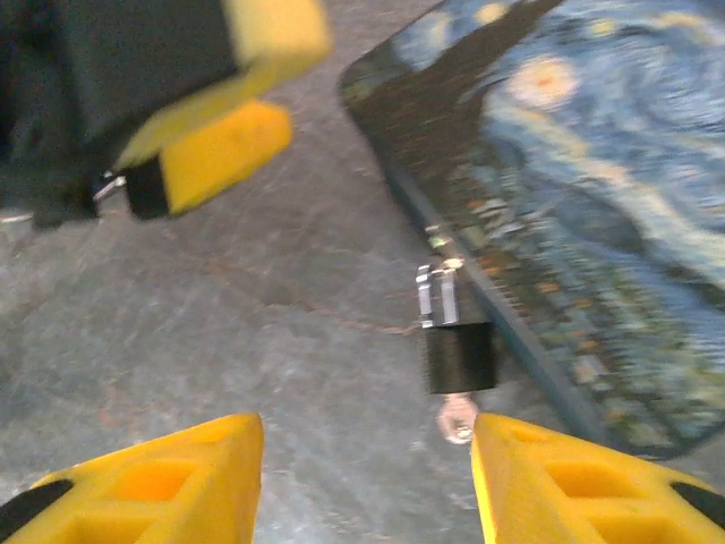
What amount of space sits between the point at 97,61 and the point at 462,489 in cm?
19.0

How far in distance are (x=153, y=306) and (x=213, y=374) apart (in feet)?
0.200

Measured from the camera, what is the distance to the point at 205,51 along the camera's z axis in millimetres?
93

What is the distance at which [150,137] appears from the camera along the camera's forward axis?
4.05 inches

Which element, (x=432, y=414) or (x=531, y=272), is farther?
(x=432, y=414)

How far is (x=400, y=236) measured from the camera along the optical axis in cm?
23.3

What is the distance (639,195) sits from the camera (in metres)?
0.133

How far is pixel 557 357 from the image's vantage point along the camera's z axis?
0.125 m

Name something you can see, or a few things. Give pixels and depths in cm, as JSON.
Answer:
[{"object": "pale key", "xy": [457, 422], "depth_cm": 19.4}, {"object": "padlock", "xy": [459, 354], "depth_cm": 18.5}, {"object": "starry tin", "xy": [589, 147], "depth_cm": 14.2}, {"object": "table", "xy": [227, 306], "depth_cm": 24.6}]

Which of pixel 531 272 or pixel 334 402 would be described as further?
pixel 334 402

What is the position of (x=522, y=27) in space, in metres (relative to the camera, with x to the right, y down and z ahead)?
(0.058, -0.090, 0.165)

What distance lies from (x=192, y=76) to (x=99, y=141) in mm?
23

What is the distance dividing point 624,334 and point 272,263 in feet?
0.585

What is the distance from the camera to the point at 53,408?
0.829ft

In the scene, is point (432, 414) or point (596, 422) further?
point (432, 414)

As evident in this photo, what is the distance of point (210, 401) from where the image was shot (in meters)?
0.229

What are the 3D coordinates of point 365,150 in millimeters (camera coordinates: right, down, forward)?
(-1, -69, 257)

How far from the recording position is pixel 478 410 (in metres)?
0.194
